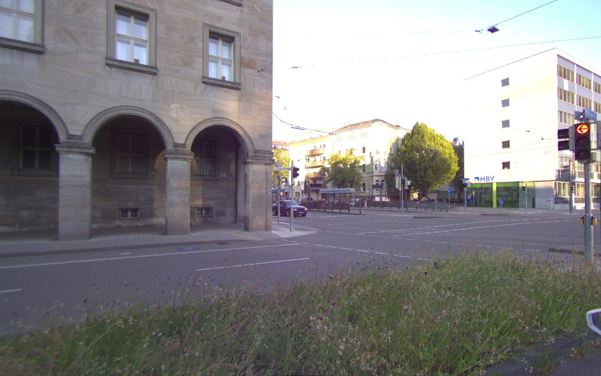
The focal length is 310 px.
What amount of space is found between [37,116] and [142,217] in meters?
6.01

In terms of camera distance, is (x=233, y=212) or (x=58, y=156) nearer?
(x=58, y=156)

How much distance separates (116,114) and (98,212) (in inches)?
196

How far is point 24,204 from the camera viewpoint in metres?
13.3

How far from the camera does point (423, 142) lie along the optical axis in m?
56.1

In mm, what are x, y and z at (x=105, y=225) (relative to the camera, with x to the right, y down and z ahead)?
(-9420, 1595, 14756)

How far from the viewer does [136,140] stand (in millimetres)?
15690

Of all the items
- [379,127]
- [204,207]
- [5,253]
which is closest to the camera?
[5,253]

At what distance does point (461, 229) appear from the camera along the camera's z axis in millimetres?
15453

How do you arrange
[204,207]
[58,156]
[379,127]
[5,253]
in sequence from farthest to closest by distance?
[379,127] → [204,207] → [58,156] → [5,253]

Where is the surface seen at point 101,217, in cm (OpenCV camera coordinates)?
(-954, 126, 1459)

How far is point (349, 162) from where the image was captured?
64160 millimetres

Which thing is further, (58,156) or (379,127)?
(379,127)

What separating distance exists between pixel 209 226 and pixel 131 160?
5.07m

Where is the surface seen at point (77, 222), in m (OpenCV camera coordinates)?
(-8.33, 1.14, 11.40)

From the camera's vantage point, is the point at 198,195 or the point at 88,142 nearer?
the point at 88,142

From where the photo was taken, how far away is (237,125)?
14452 millimetres

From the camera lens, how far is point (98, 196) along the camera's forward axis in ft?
48.0

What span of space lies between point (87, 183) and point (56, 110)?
266cm

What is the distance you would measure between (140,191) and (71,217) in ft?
14.1

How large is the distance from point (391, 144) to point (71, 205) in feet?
204

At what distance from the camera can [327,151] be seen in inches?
2858

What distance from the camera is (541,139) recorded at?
4632 centimetres
